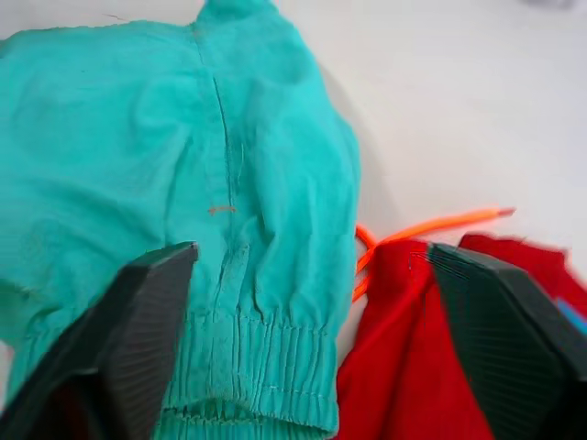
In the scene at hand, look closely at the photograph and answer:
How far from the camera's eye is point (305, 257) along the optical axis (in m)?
0.13

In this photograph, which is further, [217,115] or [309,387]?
[217,115]

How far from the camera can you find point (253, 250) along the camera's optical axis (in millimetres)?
133

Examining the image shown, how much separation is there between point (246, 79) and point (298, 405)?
17.0 centimetres

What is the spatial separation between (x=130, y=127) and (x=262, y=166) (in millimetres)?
71

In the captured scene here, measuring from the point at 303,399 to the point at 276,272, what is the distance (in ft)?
0.14

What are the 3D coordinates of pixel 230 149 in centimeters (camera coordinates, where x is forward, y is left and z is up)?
(16.9, 2.9, 3.2)

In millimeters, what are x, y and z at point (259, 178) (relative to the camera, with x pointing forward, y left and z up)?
(151, 14, 17)

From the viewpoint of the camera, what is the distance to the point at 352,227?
0.464 ft

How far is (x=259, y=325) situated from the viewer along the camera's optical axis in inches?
4.51

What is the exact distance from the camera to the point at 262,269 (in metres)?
0.13

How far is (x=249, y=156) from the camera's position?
6.34 inches

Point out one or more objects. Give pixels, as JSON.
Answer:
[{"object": "orange drawstring", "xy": [432, 225]}]

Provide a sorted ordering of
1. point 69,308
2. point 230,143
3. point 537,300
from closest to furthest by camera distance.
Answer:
point 537,300 → point 69,308 → point 230,143

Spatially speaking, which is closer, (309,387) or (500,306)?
(500,306)

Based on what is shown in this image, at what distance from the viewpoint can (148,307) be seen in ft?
0.23

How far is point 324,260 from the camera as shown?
13.1 cm

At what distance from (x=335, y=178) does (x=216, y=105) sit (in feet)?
0.26
